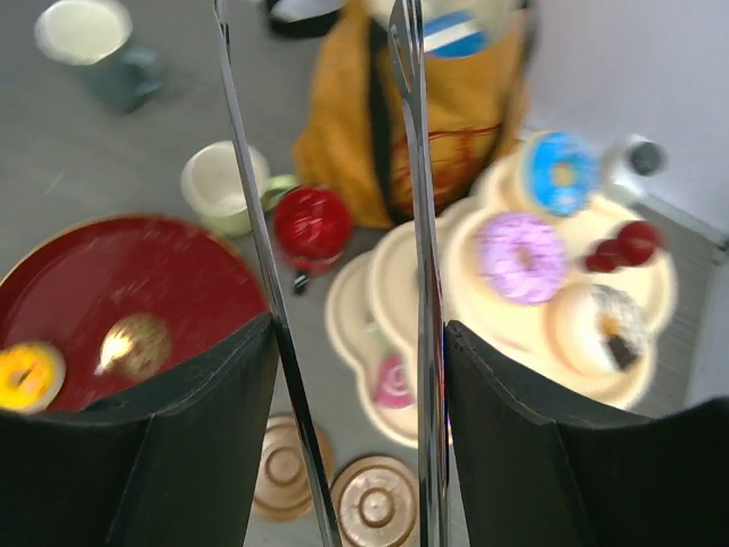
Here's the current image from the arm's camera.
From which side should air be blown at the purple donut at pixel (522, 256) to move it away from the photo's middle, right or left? left
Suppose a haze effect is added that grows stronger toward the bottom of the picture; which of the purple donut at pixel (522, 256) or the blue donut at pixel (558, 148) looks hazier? the purple donut
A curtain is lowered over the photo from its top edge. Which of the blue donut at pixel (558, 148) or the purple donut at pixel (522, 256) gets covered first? the blue donut
